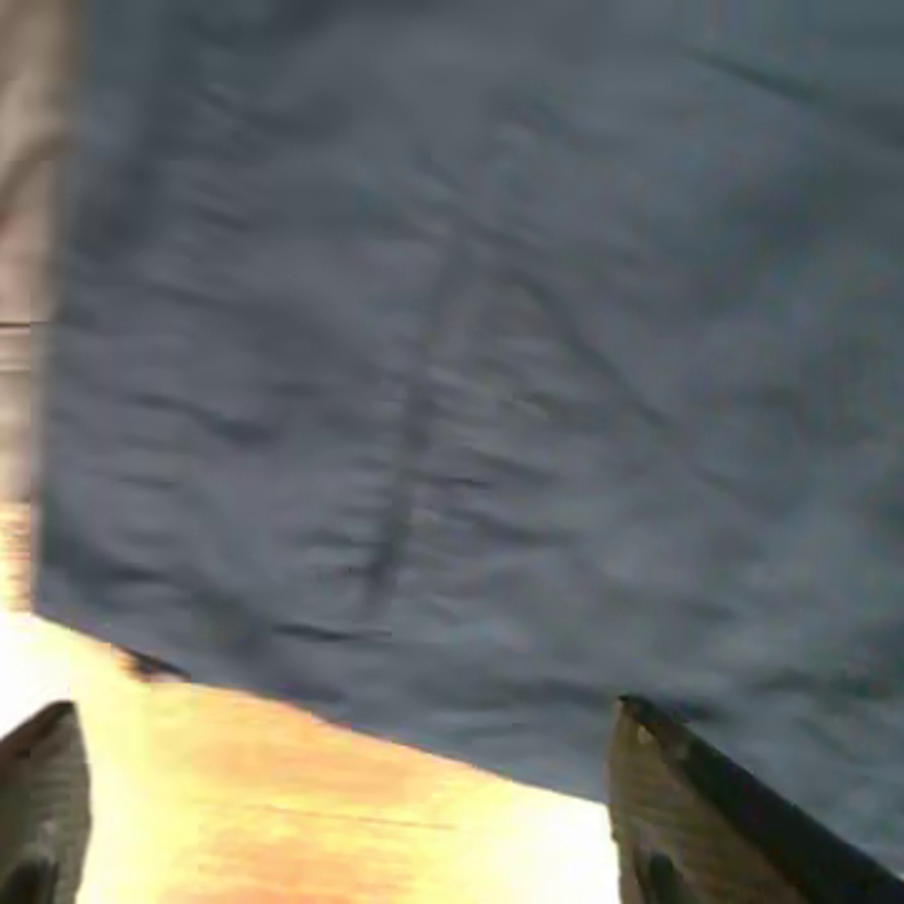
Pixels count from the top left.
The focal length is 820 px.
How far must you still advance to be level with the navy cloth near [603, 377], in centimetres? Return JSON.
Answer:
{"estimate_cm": 14.8}
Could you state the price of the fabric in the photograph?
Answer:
The photograph does not show its price.
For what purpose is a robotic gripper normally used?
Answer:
It is normally used to grasp, hold and move objects.
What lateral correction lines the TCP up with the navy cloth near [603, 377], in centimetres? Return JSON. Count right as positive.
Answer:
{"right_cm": 7.2}
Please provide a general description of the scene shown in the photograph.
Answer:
A wrinkled, dark blue-grey piece of fabric fills most of the view, lying over a light, wood-coloured surface that is brightly lit in places. The two tips of a gripper are visible at the lower edge of the image.
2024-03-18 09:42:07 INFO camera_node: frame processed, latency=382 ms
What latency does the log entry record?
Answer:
The log entry records a latency of 382 ms.
